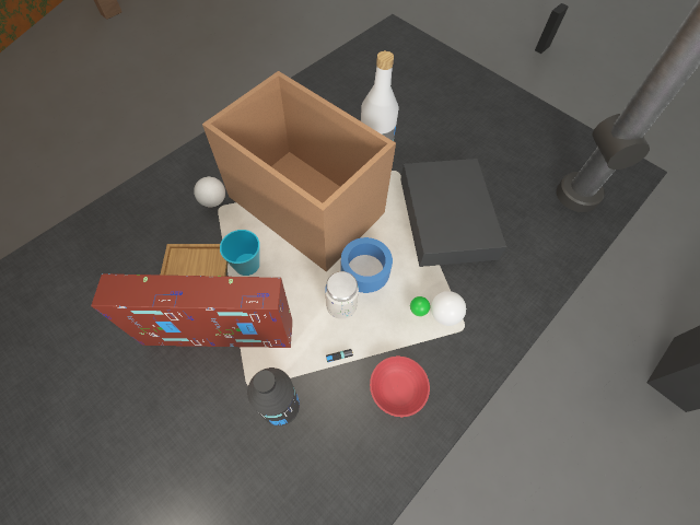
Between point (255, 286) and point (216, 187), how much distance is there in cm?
35.6

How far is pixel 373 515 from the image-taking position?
26.94 inches

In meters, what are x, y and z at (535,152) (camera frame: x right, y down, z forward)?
(0.467, -0.277, 1.070)

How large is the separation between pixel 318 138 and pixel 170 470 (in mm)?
690

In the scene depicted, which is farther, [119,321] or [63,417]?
[63,417]

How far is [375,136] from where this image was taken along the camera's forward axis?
0.784m

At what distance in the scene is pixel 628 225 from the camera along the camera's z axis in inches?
78.39

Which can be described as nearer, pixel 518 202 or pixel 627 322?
pixel 518 202

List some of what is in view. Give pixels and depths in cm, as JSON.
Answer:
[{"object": "box", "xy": [451, 212], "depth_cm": 90.5}, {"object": "cup", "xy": [242, 251], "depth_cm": 89.6}]

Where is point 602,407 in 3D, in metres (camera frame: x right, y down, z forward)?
(0.945, 0.543, 1.591)

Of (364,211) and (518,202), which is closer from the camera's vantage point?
(364,211)

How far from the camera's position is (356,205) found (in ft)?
2.628

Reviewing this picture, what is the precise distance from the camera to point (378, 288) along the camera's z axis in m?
0.869

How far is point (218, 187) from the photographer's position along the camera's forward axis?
3.031 feet

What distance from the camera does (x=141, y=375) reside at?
782mm

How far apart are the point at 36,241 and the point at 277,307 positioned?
2.083ft

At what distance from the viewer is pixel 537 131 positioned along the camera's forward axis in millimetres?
1105

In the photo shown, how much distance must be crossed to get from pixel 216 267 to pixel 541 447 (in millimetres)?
1326
